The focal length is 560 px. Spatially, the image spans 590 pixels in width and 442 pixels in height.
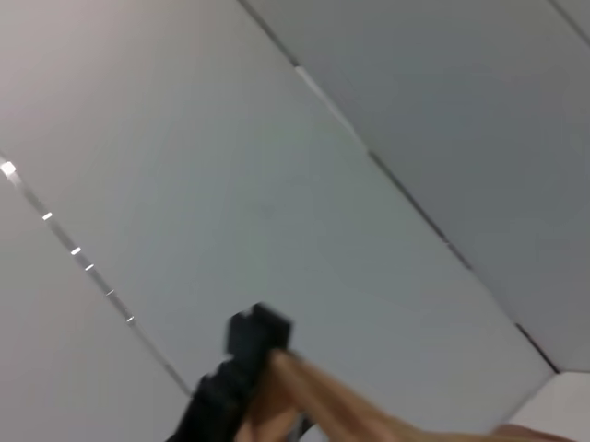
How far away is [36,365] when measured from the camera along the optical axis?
722 mm

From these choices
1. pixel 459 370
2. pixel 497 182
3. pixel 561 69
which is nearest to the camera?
pixel 561 69

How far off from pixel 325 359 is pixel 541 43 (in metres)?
0.470

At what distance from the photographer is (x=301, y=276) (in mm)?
791

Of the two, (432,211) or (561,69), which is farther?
(432,211)

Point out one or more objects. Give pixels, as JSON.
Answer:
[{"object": "tan strap", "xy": [341, 405]}]

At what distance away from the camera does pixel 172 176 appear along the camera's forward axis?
799 millimetres

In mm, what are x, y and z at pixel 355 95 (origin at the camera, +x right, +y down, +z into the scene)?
(77, -182, 802)

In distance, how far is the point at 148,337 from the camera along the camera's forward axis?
747 mm

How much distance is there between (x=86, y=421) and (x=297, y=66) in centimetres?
57.7

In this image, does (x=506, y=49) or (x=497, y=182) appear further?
(x=497, y=182)

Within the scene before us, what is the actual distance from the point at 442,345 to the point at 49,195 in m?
0.585

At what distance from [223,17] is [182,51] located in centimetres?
8.5

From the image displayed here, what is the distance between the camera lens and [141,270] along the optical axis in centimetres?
76.5

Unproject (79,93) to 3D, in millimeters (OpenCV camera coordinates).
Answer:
(-318, -185, 807)

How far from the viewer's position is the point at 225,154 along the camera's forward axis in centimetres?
81.6

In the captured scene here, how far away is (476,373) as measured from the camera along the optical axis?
789 millimetres

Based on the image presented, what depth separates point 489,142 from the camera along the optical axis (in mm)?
676
